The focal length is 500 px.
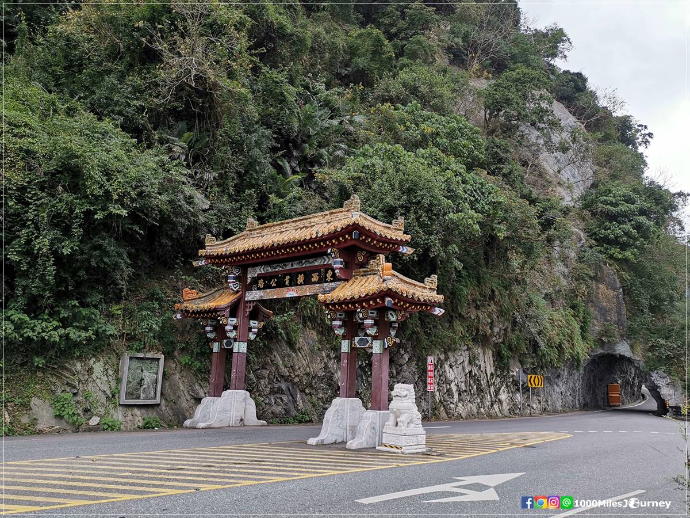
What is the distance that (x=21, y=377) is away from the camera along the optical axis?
11.2 metres

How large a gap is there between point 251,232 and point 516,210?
11.5 metres

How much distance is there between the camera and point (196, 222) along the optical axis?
14852mm

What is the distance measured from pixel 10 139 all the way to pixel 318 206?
965 cm

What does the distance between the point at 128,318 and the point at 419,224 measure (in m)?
9.33

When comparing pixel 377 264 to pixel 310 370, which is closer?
pixel 377 264

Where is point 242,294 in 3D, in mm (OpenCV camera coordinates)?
(-2699, 935, 13227)

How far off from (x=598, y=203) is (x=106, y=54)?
27738 millimetres

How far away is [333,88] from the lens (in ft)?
79.7

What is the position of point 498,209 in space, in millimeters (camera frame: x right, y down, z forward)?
(5792, -1858, 18906)

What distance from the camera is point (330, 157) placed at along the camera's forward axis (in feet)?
68.3

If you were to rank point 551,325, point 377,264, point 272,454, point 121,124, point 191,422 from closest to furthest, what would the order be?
1. point 272,454
2. point 377,264
3. point 191,422
4. point 121,124
5. point 551,325

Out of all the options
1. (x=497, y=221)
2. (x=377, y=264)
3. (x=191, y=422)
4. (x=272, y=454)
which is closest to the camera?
(x=272, y=454)

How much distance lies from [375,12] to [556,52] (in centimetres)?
1596

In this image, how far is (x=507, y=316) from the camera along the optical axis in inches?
891

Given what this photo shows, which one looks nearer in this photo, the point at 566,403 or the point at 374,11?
the point at 566,403

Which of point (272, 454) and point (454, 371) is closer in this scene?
point (272, 454)

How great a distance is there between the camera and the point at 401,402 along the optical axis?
9.87 meters

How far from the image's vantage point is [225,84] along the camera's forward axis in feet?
52.6

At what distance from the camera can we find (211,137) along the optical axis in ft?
55.9

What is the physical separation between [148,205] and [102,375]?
4.33 metres

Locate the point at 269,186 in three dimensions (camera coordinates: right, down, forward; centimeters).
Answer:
(-266, -258, 1773)

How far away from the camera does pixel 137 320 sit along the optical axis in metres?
13.2
